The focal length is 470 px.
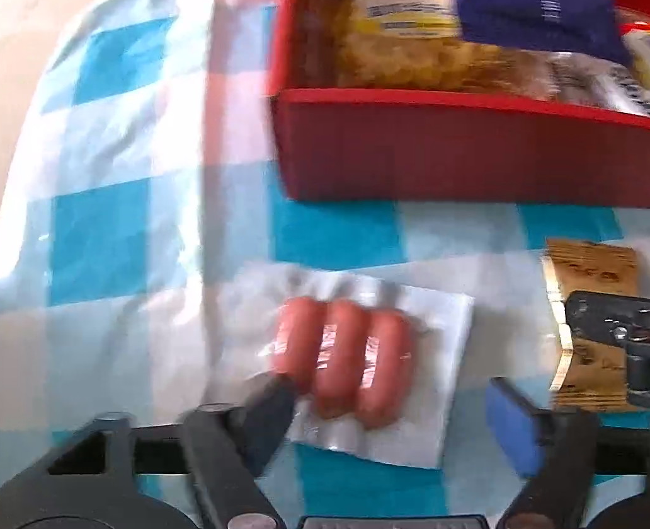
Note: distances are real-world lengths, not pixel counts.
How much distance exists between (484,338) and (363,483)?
75 mm

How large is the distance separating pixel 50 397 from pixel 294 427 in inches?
4.38

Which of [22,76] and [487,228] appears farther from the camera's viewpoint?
[22,76]

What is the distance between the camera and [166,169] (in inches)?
8.03

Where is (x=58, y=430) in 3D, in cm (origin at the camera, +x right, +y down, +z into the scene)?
(-11.9, 6.9, 17.2)

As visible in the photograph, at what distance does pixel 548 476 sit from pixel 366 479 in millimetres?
109

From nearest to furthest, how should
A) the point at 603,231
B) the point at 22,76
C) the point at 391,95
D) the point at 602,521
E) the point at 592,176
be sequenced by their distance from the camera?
the point at 602,521 < the point at 391,95 < the point at 592,176 < the point at 603,231 < the point at 22,76

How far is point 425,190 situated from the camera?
191 millimetres

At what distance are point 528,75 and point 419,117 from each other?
0.253 feet

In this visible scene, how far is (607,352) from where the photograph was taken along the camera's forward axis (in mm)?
168

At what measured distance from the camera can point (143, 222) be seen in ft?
0.647

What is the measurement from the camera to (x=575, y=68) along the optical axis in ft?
0.679

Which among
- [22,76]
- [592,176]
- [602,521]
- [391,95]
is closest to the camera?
[602,521]

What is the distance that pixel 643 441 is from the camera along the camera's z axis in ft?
0.249

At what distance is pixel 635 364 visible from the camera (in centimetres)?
10.1

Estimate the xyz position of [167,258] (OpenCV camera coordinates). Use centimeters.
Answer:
(-6.7, -0.3, 19.2)

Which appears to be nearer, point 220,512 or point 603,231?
point 220,512

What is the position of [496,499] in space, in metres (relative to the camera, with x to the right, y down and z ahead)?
(0.065, 0.093, 0.160)

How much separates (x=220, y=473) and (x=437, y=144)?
12.8cm

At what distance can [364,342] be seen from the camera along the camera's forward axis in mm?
167

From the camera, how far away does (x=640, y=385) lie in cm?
9.9

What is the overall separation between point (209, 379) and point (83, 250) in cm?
8.5

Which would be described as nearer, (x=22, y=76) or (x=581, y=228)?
(x=581, y=228)
